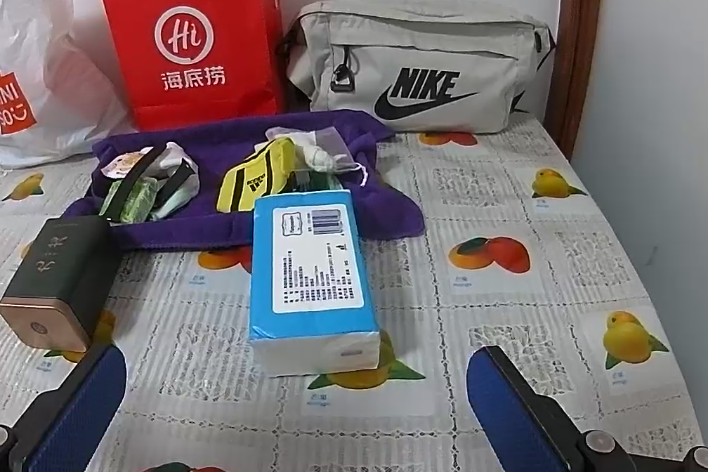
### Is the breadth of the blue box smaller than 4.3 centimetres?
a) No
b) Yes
a) No

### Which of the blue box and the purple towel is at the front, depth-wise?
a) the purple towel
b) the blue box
b) the blue box

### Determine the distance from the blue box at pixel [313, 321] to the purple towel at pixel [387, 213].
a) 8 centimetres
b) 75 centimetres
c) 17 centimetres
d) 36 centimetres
c) 17 centimetres

